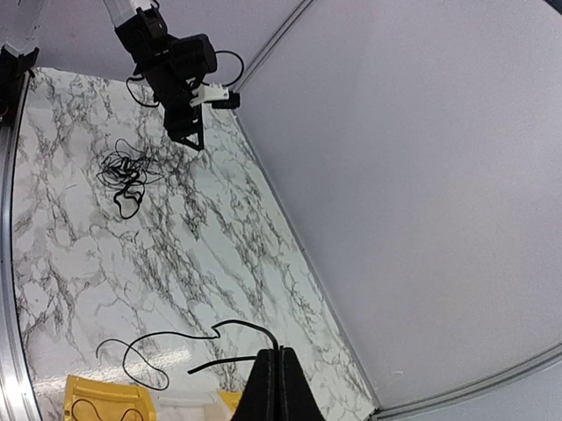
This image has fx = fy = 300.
estimated depth of the spot at [71, 328] - 37 centimetres.
greater camera distance (the spot at [327, 81], the spot at [156, 306]) - The spot at [327, 81].
farther from viewpoint the spot at [23, 231] vs the spot at [170, 258] - The spot at [170, 258].
